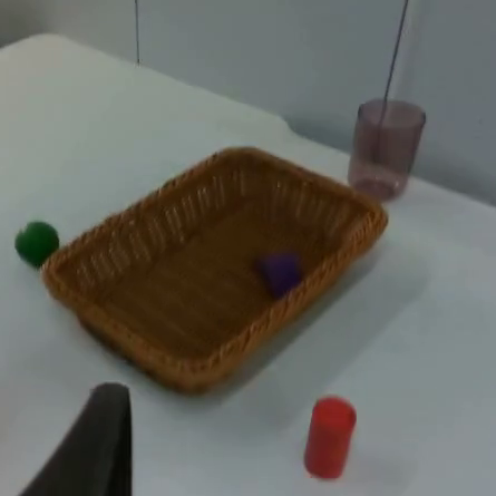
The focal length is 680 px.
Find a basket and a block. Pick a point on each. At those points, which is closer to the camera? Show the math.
Basket: pixel (174, 372), depth ≈ 50.1 cm
Block: pixel (280, 272), depth ≈ 60.3 cm
Comparison: 50.1 < 60.3
Closer to the camera: basket
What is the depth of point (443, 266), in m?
0.669
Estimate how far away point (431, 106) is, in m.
0.783
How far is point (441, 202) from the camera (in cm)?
75.9
